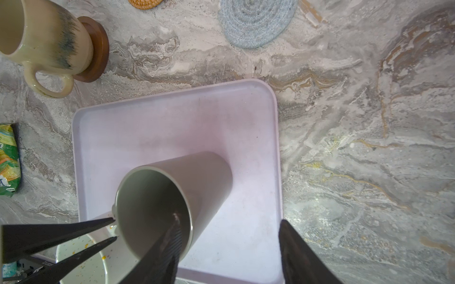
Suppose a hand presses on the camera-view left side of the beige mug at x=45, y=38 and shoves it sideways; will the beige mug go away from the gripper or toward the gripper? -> Toward the gripper.
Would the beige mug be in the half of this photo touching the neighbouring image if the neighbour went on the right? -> No.
